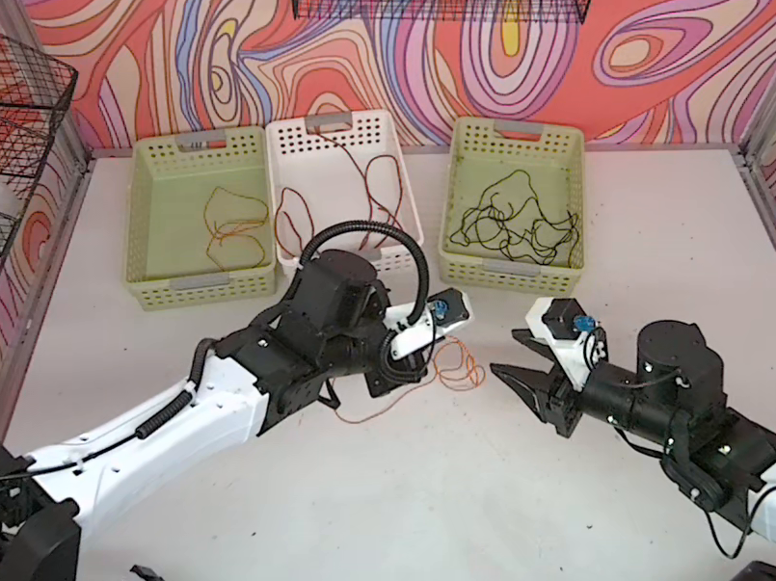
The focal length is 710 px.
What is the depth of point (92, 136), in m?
1.240
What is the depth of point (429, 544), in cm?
83.0
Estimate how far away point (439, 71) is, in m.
1.174
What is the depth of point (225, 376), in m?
0.570
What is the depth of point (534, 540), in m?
0.832
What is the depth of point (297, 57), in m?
1.144
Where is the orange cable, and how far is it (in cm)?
(238, 235), 109.7 cm
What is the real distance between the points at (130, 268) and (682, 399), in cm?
72.2
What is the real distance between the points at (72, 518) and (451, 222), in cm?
78.2
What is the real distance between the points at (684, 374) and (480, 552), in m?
0.373
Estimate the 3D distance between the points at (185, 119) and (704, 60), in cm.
87.8
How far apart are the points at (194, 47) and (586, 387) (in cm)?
79.5
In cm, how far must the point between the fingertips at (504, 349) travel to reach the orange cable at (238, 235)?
49.4
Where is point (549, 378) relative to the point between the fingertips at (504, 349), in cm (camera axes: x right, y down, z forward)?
3.1, 1.4, -8.2
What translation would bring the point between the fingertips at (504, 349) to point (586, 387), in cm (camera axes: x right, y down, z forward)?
6.6, 2.2, -8.7
